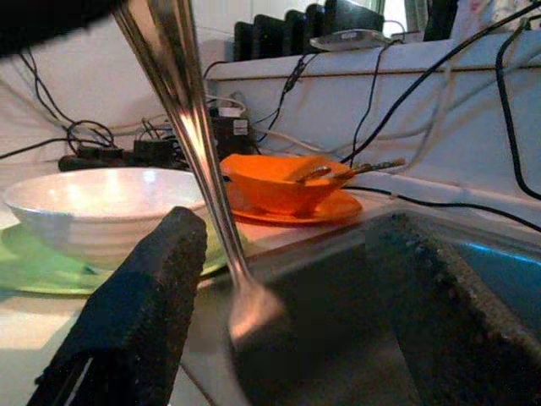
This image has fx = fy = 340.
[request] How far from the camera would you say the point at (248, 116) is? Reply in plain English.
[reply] Maybe 0.817 m.
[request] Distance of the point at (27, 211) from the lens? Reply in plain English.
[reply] Depth: 0.208 m.
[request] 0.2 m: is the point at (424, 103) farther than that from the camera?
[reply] Yes.
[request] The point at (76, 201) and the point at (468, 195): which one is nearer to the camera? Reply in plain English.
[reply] That would be the point at (76, 201).
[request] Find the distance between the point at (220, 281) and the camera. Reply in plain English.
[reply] Around 0.284 m.
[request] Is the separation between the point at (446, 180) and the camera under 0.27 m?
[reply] No.
